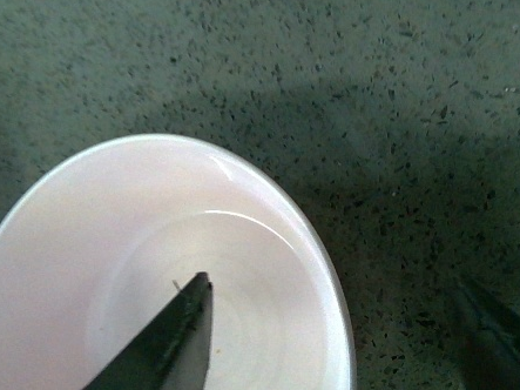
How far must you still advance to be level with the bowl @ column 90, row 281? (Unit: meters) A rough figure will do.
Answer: Ignoring sideways offset, the bowl @ column 90, row 281 is ahead of the fingertips along the approach axis by 0.05 meters.
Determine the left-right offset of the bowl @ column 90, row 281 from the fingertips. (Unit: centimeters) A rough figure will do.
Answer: Laterally, the bowl @ column 90, row 281 lies away from the gripper tips by 8 centimeters left.
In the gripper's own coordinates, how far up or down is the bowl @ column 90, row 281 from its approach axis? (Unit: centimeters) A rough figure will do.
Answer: The gripper's vertical error to the bowl @ column 90, row 281, expressed in its own frame, is 4 centimeters down.
